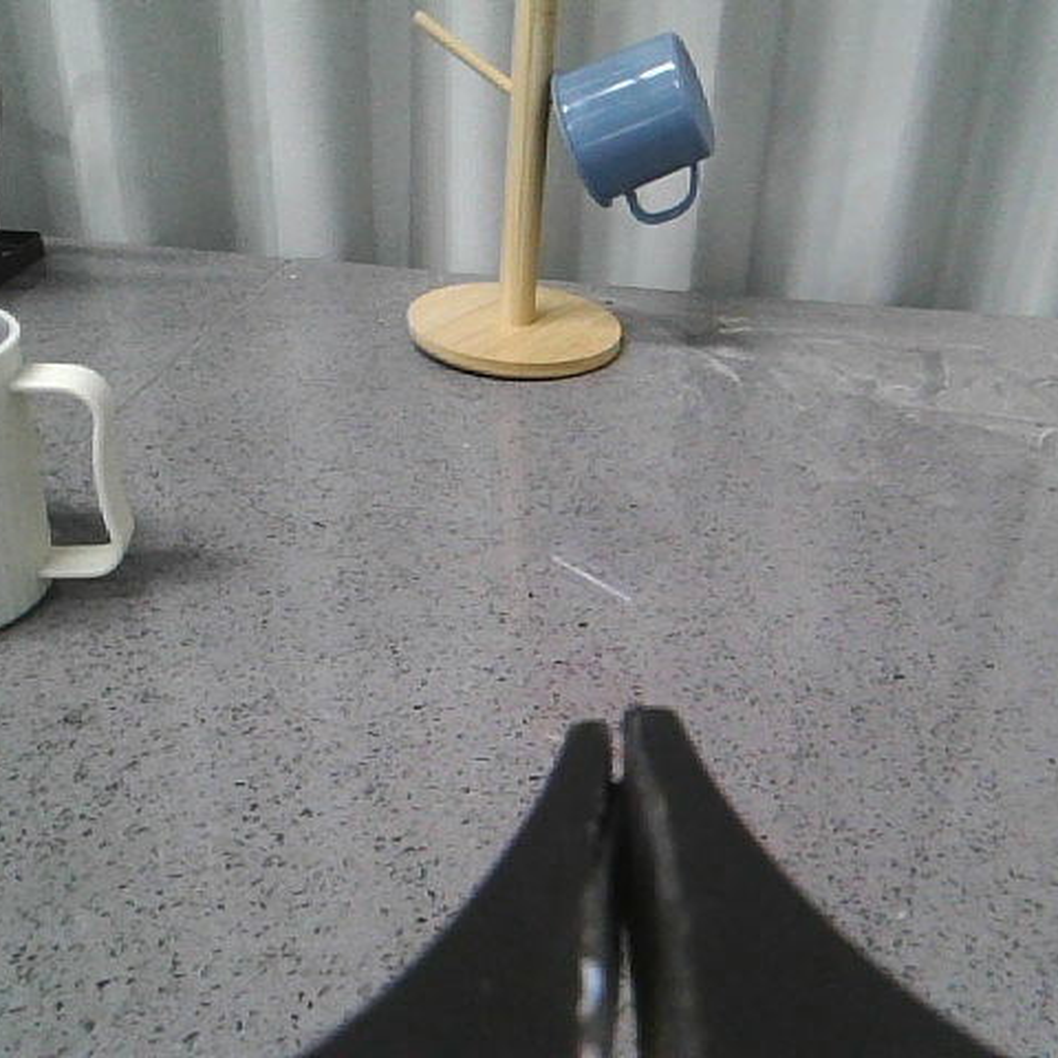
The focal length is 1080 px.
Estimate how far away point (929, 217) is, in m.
0.75
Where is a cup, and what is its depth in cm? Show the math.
Pixel: (631, 111)
Endpoints: (575, 161), (709, 110)
Apparent size = sqrt((709 - 575)^2 + (161 - 110)^2) = 143 px
True size: about 7.5 cm
Depth = focal length * true size / apparent size = 1080 * 7.5 / 143 = 56.6 cm
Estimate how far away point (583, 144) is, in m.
0.54
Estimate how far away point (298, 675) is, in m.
0.35
